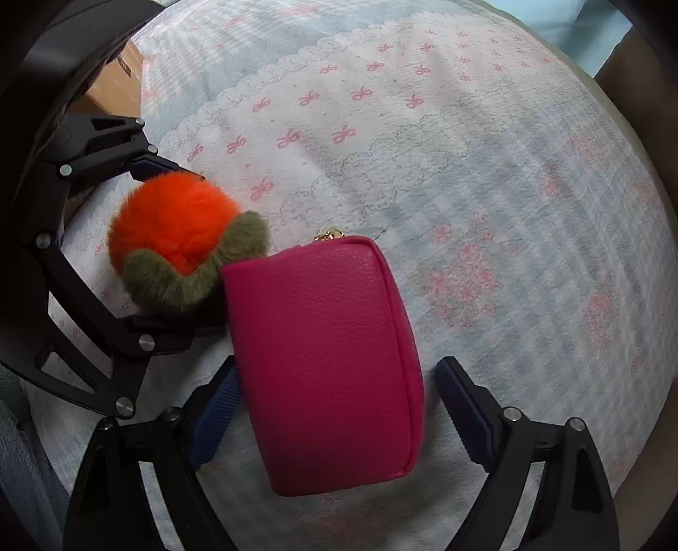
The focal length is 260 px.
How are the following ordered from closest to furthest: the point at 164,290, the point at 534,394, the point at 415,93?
the point at 164,290 < the point at 534,394 < the point at 415,93

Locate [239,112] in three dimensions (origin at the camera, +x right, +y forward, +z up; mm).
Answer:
(-76, 153, 135)

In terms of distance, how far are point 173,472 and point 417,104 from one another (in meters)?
0.223

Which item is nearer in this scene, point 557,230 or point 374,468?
point 374,468

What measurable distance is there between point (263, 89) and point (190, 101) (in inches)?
3.19

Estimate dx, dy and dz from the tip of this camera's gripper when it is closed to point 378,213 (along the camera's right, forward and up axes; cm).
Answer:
(1.9, 0.3, 7.7)

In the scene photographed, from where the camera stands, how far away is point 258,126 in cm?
14.8

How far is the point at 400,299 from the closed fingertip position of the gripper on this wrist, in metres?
0.051

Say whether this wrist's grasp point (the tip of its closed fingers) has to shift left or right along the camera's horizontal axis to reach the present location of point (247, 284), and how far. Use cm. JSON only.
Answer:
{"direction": "left", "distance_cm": 3.4}

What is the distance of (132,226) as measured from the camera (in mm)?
82

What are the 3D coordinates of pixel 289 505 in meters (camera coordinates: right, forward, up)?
(-0.030, 0.111, -0.126)

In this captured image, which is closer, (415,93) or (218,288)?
(218,288)

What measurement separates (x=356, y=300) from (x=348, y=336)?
0.013 meters

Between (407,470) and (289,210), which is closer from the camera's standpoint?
(407,470)

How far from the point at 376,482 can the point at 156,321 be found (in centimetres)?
10.9

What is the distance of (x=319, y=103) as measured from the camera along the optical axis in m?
0.146

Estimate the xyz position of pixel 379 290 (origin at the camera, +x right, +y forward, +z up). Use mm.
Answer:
(14, 90, 0)

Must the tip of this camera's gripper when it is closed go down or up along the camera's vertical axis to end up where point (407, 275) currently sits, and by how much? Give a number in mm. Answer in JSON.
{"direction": "up", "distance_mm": 44}

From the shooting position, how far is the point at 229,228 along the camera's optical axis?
101mm

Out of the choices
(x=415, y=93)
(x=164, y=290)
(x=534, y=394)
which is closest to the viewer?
(x=164, y=290)

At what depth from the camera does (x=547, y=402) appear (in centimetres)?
10.6

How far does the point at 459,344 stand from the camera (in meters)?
0.117

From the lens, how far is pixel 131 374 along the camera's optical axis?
7.0cm

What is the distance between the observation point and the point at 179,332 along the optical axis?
0.325ft

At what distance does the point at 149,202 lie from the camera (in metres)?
0.085

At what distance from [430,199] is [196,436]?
0.148 meters

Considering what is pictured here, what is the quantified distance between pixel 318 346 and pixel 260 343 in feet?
0.067
